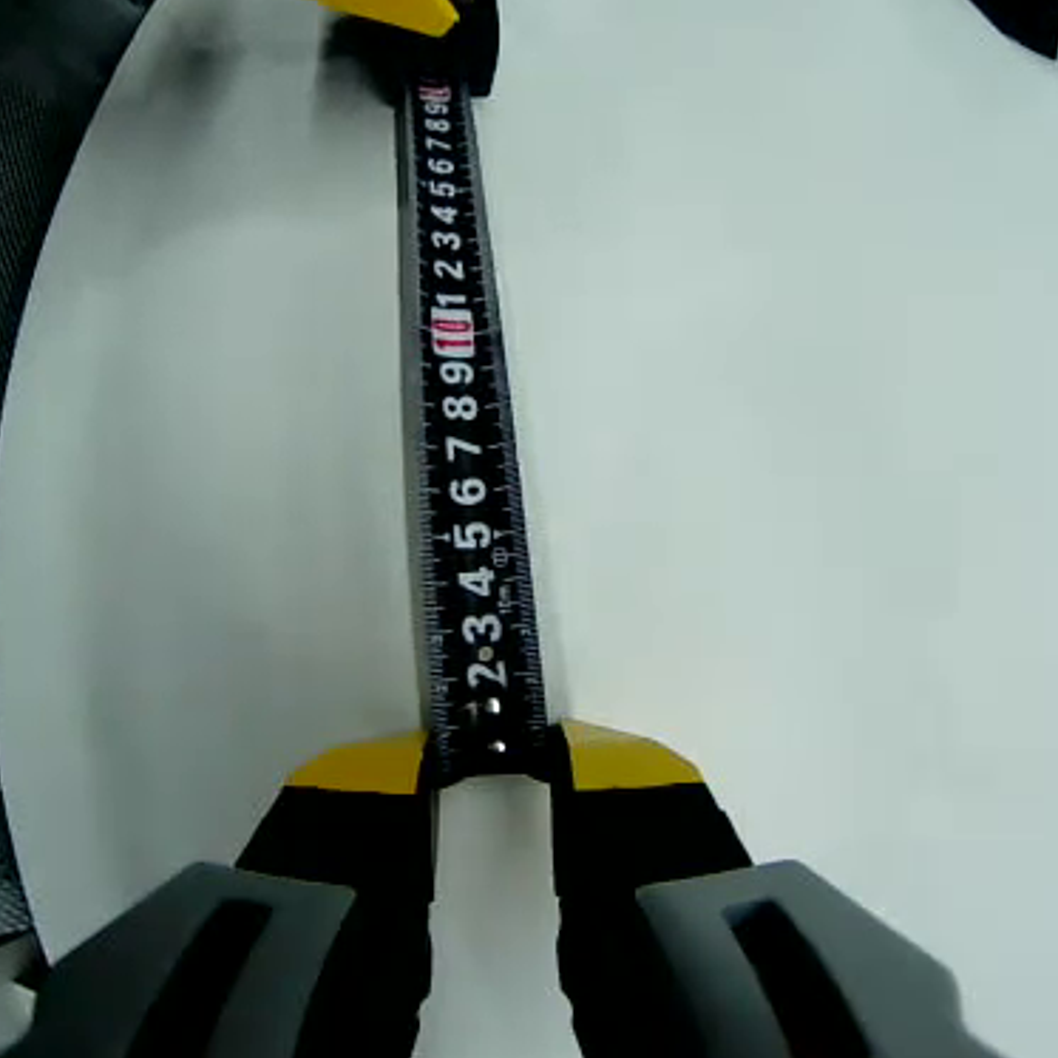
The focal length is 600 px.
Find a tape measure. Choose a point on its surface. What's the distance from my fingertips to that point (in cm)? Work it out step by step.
Where the fingertips would meet: pixel (495, 721), depth ≈ 12.5 cm
Tape measure: pixel (469, 543), depth ≈ 12.8 cm
Ahead = object depth − fingertip depth = 12.8 − 12.5 = 0.3 cm
Right of the fingertips ≈ -0.6 cm
Down from the fingertips ≈ -4.1 cm
Straight-line distance = √(ahead² + right² + down²) = √(0.3² + (-0.6)² + (-4.1)²) = 4.2 cm
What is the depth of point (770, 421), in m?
0.147
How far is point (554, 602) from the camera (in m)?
0.136
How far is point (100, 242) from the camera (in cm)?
18.0
